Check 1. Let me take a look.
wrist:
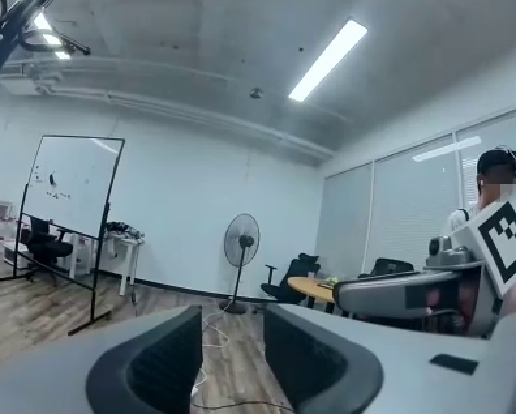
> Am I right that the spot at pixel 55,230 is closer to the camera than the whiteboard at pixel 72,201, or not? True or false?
false
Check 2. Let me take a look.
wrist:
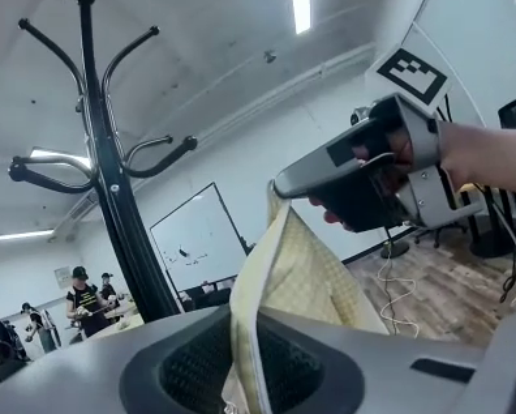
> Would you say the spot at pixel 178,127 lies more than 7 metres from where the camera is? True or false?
false
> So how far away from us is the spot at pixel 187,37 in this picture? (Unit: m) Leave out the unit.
2.04
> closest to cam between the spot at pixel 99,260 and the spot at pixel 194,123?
spot at pixel 194,123
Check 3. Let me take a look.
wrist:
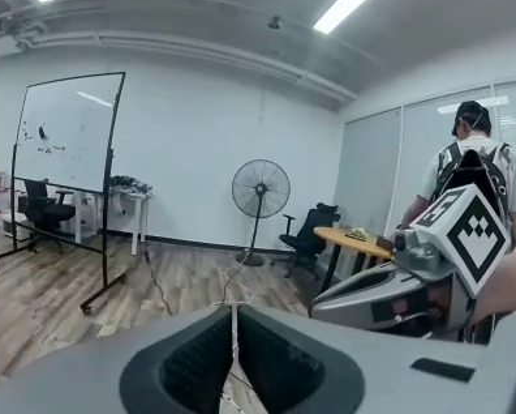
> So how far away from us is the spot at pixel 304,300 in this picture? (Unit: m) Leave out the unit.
1.92
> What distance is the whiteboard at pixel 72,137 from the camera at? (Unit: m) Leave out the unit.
1.03
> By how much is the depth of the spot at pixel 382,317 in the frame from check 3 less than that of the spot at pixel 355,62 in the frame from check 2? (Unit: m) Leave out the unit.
2.39
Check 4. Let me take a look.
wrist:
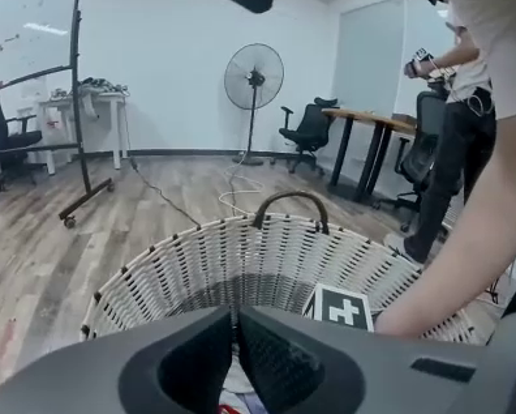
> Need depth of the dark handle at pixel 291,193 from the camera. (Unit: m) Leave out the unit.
0.31
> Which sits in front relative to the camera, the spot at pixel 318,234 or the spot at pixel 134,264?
spot at pixel 134,264
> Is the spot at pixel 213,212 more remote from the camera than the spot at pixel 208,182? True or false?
false
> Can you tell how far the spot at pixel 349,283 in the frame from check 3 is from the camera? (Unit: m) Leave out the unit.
0.20
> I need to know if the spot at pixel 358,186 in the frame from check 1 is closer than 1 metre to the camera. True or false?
false
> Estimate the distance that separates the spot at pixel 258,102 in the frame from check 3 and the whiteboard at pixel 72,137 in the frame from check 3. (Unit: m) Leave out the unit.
2.51
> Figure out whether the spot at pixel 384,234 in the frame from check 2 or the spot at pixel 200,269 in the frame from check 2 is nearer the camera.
spot at pixel 200,269 in the frame from check 2
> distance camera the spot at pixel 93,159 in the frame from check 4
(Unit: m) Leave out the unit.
1.92
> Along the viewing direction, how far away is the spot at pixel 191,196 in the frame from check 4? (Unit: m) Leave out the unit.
1.31
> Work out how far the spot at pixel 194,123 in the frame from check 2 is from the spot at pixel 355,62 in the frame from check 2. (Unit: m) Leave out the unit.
2.84
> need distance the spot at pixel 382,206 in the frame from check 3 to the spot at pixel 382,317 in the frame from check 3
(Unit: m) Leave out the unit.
2.55
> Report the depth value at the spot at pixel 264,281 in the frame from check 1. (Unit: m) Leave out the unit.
3.18
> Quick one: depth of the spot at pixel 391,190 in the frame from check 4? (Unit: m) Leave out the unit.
2.04
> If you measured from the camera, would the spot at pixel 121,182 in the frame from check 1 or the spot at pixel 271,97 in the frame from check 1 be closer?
spot at pixel 121,182 in the frame from check 1
